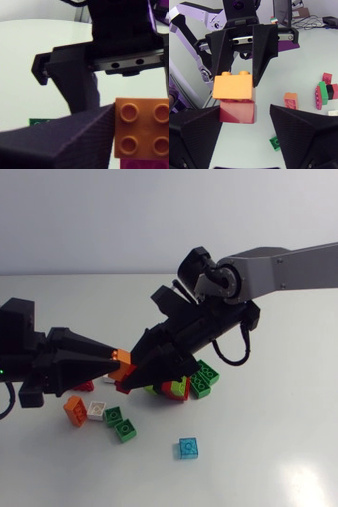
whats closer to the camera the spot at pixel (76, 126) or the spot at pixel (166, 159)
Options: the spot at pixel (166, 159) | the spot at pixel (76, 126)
the spot at pixel (76, 126)
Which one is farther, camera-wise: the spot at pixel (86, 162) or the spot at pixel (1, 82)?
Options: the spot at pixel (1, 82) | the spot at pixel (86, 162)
the spot at pixel (1, 82)
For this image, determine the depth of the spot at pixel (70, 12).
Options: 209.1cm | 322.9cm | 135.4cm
135.4cm
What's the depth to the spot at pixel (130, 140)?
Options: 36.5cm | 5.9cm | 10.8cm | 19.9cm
10.8cm
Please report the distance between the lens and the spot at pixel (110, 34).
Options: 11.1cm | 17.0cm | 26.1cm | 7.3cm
17.0cm
